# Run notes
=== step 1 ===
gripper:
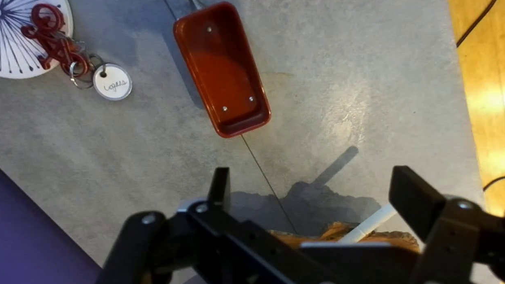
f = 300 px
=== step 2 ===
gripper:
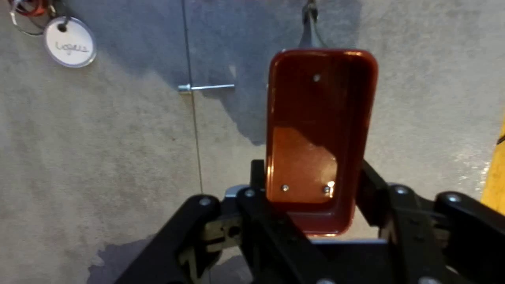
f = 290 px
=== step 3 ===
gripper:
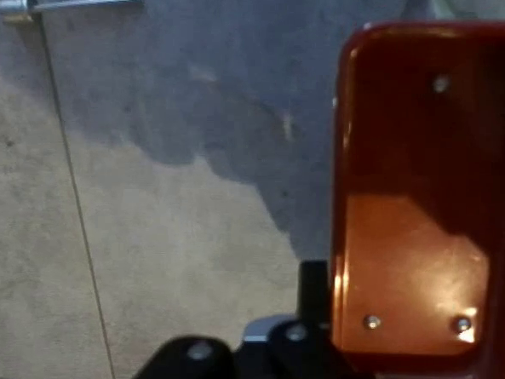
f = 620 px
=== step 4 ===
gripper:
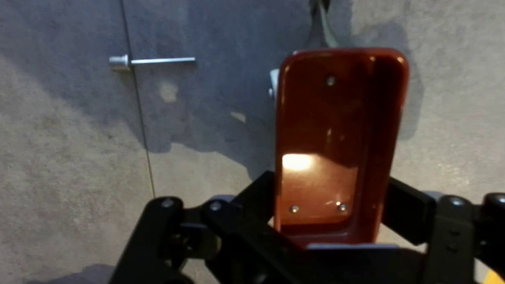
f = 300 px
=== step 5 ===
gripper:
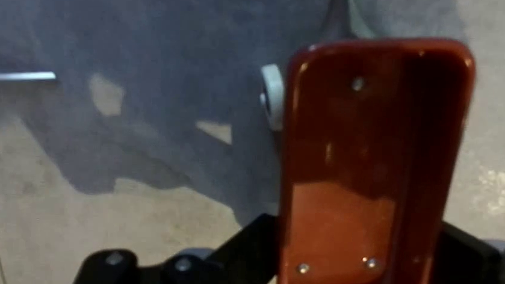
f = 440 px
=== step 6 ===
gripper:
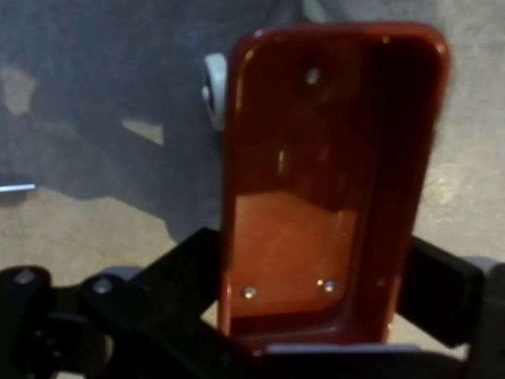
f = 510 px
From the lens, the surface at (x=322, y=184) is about 147 mm away.
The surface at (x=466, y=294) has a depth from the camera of 108 mm.
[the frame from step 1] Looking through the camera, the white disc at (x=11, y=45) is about 245 mm away.
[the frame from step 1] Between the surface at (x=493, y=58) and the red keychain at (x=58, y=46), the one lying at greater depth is the surface at (x=493, y=58).
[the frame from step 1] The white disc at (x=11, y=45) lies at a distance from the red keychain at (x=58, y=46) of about 39 mm.
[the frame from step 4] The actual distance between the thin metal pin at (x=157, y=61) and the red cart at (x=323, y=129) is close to 85 mm.
